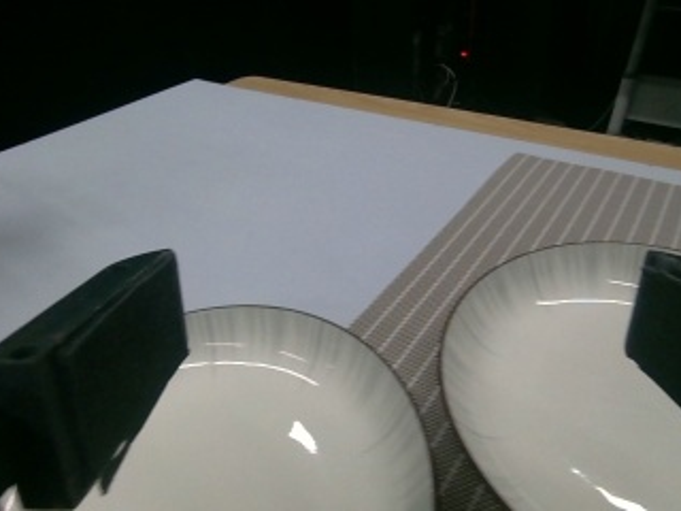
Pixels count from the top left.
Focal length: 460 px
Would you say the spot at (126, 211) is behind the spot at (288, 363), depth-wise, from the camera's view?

yes

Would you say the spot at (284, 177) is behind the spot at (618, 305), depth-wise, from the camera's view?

yes

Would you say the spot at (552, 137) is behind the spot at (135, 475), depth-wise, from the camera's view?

yes

